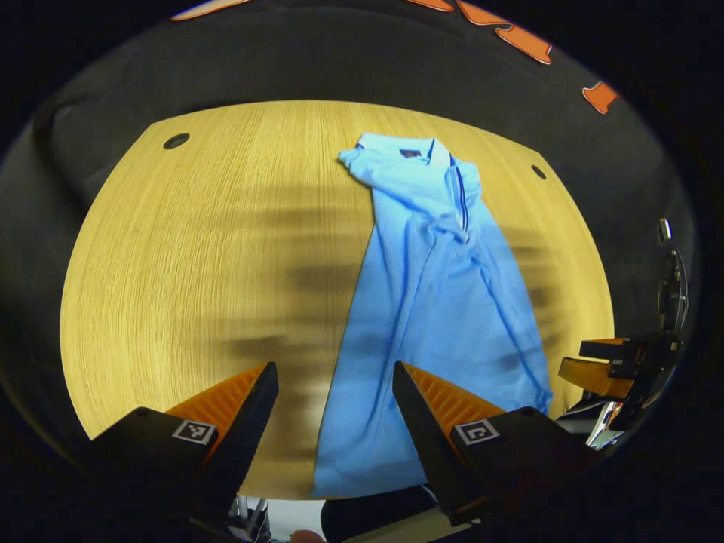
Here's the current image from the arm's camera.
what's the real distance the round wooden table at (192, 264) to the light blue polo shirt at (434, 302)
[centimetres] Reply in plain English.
Roughly 28.2 cm.

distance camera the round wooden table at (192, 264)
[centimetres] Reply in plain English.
The round wooden table at (192, 264) sits about 22.9 cm away.

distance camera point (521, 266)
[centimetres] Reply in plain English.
Approximately 33.2 cm.

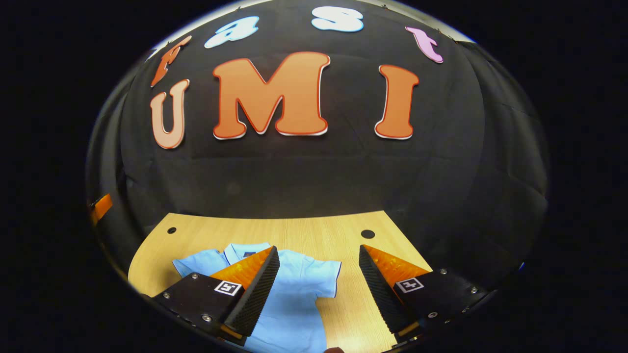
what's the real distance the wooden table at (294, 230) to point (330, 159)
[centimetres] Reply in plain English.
Roughly 32.0 cm.

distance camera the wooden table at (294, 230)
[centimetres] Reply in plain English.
The wooden table at (294, 230) sits about 55.4 cm away.

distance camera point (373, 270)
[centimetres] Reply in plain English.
Approximately 9.6 cm.

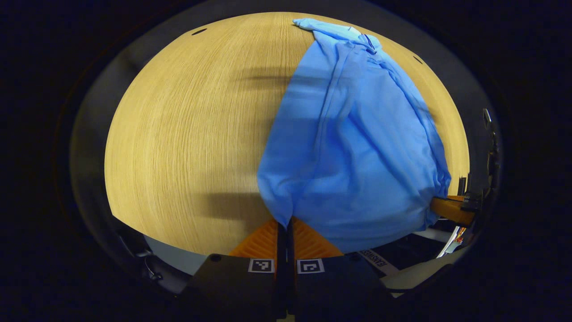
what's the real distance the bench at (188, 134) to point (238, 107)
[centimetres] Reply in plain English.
Roughly 7.2 cm.

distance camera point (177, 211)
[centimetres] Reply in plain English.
Point (177, 211) sits about 13.3 cm away.

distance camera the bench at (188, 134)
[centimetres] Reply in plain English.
Approximately 13.9 cm.

